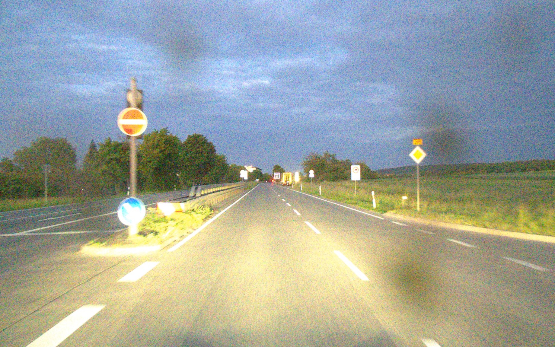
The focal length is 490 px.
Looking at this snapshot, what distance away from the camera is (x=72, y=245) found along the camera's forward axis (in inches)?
428

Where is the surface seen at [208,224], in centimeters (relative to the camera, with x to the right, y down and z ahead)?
(-224, 160, 1588)

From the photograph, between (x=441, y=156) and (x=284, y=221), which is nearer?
(x=284, y=221)

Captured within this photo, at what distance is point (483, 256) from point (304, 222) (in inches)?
318

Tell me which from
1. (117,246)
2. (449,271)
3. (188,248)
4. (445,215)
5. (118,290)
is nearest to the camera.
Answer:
(118,290)

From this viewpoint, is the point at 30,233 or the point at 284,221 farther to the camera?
the point at 284,221

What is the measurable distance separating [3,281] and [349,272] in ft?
17.1

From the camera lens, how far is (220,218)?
1869 centimetres

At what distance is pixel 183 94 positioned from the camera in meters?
11.3

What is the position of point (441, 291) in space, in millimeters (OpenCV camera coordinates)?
(2306, 1578, 6794)

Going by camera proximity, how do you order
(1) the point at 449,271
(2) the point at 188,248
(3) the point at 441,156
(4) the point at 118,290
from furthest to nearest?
1. (3) the point at 441,156
2. (2) the point at 188,248
3. (1) the point at 449,271
4. (4) the point at 118,290

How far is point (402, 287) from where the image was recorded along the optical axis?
23.0 ft

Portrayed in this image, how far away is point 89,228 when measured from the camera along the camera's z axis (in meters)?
15.1

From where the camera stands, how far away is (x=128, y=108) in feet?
36.4

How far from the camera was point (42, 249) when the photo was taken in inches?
420

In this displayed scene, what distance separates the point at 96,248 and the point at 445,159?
16.5 metres

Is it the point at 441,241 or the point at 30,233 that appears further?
the point at 30,233

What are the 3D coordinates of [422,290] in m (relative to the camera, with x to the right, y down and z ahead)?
(2.05, 1.58, 6.89)

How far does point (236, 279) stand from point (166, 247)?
371cm

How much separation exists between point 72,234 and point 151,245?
4597 millimetres

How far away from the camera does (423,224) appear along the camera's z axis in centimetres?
1747

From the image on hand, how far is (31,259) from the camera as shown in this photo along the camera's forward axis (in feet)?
30.0

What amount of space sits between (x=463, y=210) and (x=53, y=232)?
1675 cm
